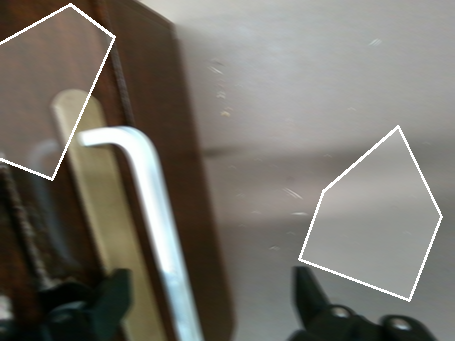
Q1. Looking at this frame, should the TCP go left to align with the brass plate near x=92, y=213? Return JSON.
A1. {"answer": true}

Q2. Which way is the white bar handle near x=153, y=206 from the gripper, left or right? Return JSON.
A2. {"answer": "left"}

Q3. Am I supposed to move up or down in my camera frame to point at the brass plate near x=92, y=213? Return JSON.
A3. {"answer": "up"}

